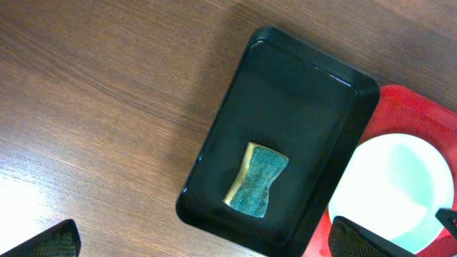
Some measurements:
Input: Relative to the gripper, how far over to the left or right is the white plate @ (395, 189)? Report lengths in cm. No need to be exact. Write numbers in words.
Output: Right by twenty-nine centimetres.
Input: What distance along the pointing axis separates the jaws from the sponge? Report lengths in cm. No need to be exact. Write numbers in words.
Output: Twenty-two centimetres.
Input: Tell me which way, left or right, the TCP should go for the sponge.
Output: Right.
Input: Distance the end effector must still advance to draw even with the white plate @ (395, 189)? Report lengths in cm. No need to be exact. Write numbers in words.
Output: Twenty-four centimetres.
